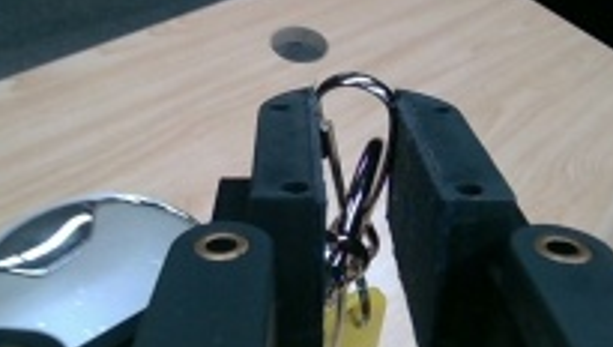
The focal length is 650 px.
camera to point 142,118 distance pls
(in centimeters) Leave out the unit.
46.4

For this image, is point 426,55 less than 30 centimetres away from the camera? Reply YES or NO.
NO

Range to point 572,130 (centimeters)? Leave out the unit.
52.0

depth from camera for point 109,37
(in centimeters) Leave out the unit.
145.9

